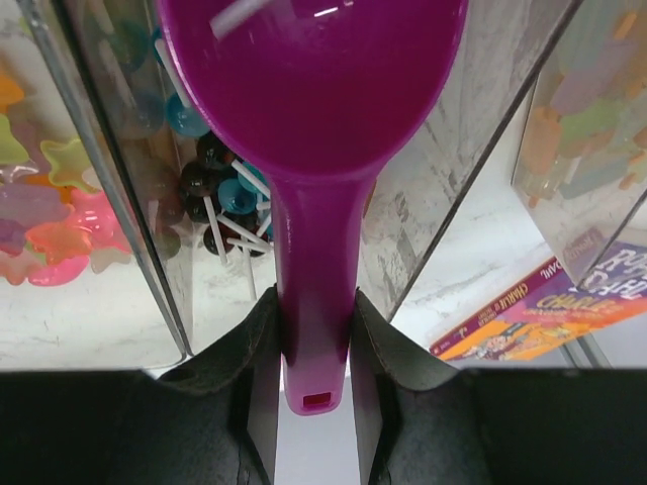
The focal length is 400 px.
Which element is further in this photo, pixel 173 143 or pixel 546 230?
pixel 546 230

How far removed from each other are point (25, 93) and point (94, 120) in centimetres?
7.2

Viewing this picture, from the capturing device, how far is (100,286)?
0.206 meters

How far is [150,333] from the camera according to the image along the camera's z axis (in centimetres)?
26.1

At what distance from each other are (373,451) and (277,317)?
0.168 ft

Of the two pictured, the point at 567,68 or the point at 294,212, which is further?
the point at 567,68

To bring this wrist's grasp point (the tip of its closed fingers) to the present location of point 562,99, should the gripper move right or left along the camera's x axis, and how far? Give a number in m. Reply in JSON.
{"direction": "right", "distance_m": 0.088}

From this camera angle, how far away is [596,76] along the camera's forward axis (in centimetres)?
13.1

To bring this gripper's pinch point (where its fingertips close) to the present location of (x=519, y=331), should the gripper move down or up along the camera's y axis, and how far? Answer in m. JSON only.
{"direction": "down", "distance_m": 0.059}

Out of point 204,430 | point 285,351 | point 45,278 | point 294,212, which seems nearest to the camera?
point 204,430

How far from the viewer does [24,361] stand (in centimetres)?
26.0

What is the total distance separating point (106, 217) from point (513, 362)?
0.429m

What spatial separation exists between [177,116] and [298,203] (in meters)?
0.058

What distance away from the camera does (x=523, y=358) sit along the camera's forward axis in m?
0.424

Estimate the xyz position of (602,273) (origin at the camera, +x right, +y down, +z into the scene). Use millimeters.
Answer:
(201, 21, 281)

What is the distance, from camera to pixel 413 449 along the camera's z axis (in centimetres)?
5.5

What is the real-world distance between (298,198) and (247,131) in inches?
0.83

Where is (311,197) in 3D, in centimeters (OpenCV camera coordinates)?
(-0.2, -1.0, 9.0)

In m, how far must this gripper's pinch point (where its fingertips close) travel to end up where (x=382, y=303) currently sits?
0.026

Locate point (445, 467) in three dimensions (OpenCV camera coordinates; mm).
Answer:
(14, 25, 43)

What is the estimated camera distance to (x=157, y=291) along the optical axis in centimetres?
10.9

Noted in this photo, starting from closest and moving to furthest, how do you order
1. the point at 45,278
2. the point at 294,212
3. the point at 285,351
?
1. the point at 294,212
2. the point at 285,351
3. the point at 45,278

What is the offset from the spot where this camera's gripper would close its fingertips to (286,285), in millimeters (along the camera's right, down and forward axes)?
(-8, -9, -39)

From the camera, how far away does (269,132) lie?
74 millimetres

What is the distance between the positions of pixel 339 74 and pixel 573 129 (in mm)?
119

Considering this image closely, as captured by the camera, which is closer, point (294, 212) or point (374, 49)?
point (374, 49)

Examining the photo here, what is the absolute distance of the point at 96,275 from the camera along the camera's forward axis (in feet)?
0.653
